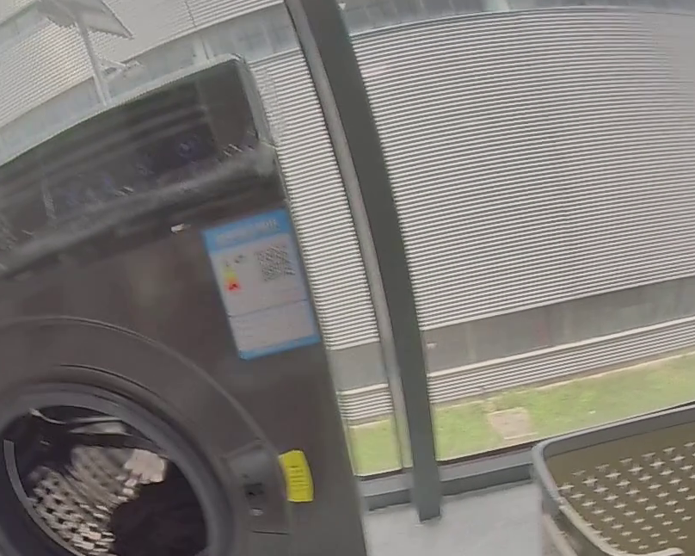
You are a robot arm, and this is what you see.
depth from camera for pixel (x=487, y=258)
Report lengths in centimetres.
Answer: 104.2 cm
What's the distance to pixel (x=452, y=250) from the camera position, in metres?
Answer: 1.032 m
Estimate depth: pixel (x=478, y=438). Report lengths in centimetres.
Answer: 109.7 cm
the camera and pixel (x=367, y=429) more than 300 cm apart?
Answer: no
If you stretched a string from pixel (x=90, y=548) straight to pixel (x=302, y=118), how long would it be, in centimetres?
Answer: 91.7 cm
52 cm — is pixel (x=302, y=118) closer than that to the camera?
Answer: no
